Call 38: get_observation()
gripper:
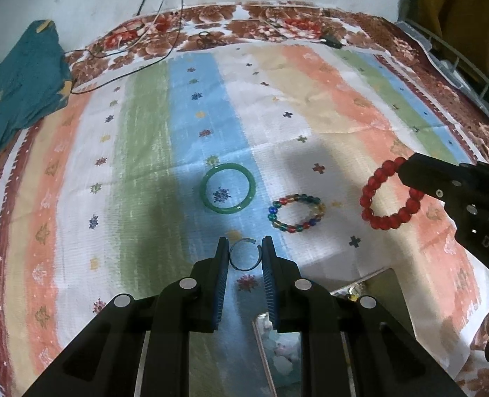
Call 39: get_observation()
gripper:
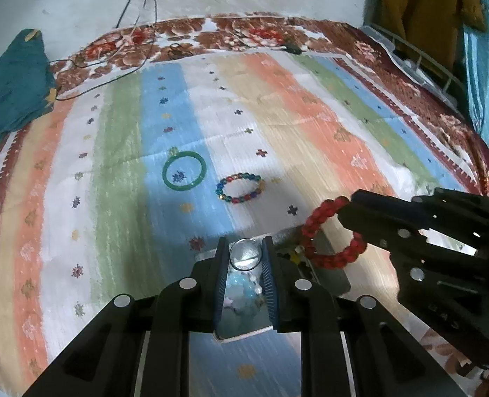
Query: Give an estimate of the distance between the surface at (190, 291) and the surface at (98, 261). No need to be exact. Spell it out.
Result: twenty-five centimetres
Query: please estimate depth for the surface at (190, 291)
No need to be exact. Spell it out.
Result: seven centimetres
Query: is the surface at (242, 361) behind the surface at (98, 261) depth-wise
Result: nope
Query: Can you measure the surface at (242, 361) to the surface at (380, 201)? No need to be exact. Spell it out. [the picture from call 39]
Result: twenty-one centimetres
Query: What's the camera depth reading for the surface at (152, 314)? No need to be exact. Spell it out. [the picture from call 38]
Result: six centimetres
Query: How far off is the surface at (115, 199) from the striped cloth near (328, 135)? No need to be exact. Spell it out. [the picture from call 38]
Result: thirty-five centimetres
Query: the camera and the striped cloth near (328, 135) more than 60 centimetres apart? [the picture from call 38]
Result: nope
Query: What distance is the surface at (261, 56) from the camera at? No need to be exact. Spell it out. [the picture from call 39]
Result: sixty centimetres
